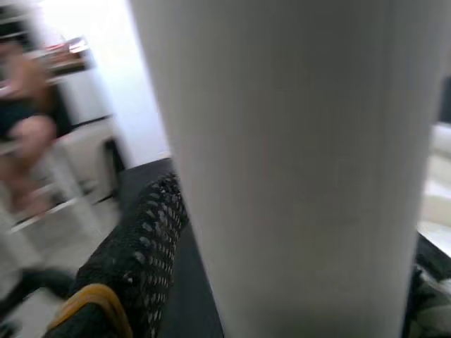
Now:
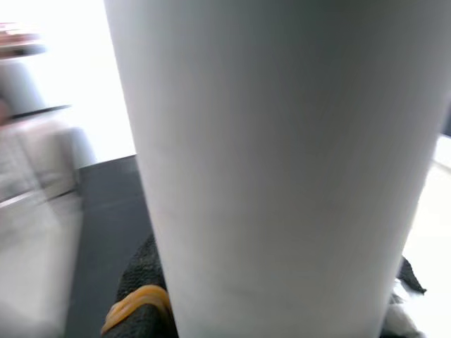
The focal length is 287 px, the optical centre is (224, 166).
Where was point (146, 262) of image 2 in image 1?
on the gripper
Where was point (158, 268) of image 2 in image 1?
on the gripper
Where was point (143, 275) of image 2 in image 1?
on the gripper
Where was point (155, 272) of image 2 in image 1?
on the gripper
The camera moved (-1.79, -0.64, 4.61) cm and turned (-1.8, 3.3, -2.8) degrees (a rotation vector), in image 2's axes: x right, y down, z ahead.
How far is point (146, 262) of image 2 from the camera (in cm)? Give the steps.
Same point in image 1: it moves with the camera, so can't triangulate
Estimated depth ≈ 6.8 cm
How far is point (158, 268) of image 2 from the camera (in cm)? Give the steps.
Same point in image 1: it moves with the camera, so can't triangulate
Estimated depth ≈ 6.7 cm
